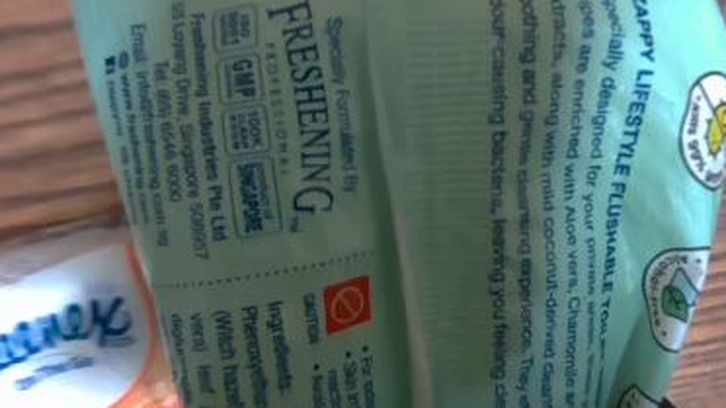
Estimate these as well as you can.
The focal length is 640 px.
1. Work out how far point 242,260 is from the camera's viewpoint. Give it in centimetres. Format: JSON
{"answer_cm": 6.5}
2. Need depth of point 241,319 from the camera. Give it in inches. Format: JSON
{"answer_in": 2.6}
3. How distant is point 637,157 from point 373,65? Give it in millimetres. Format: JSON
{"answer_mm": 29}
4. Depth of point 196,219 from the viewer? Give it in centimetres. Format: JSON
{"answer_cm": 6.4}
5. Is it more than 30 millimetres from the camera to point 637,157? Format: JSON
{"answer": true}
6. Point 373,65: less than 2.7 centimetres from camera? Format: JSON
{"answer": false}
